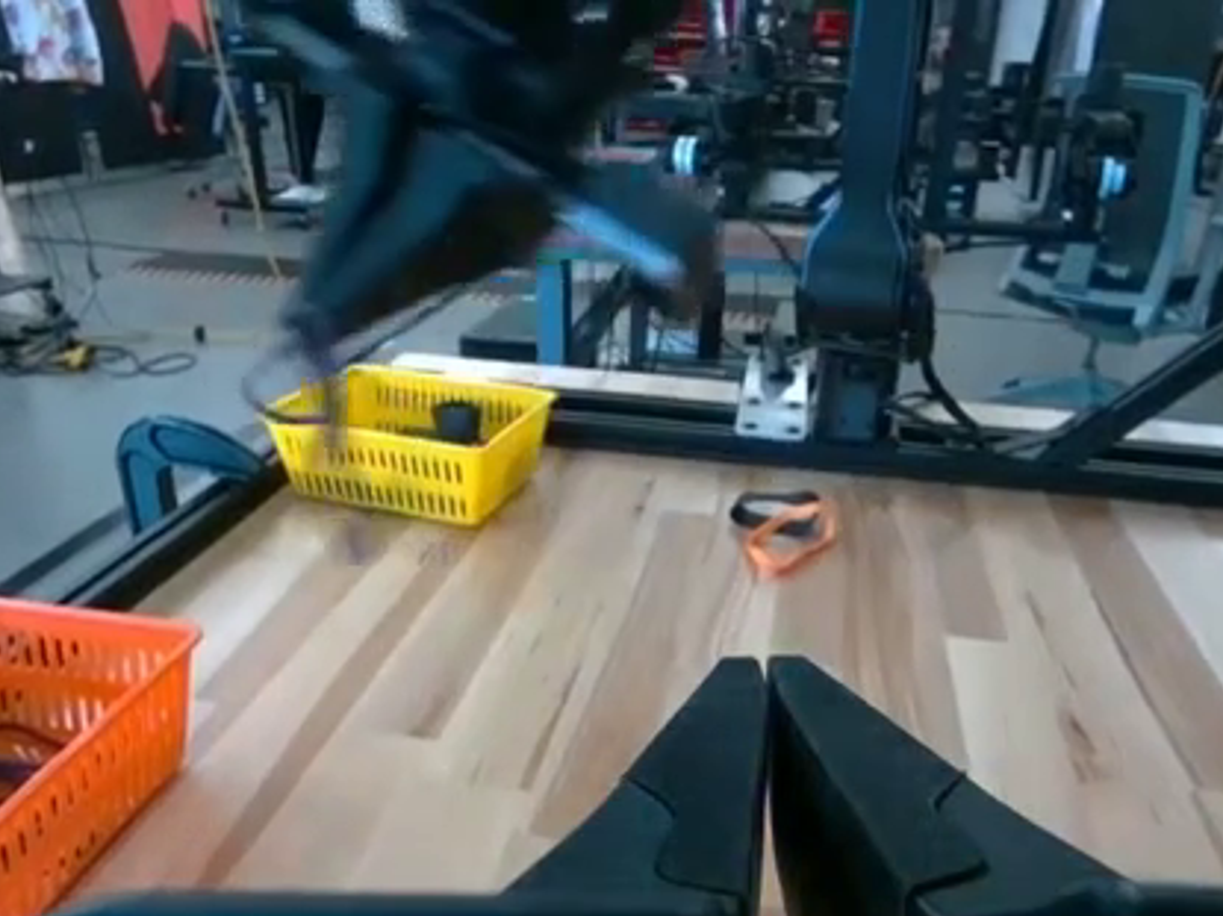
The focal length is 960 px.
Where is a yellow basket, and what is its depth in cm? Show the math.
Location: (393, 472)
Edges: (269, 424), (537, 462)
Span in the image = sqrt((537 - 269)**2 + (462 - 424)**2) = 271 px
True span ~ 16.2 cm
Depth = focal length * true span / span in the image = 960 * 16.2 / 271 = 57.4 cm
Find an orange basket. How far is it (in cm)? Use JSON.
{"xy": [66, 673], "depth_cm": 37.3}
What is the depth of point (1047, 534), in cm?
60.3
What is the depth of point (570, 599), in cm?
50.6
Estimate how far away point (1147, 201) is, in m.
2.683
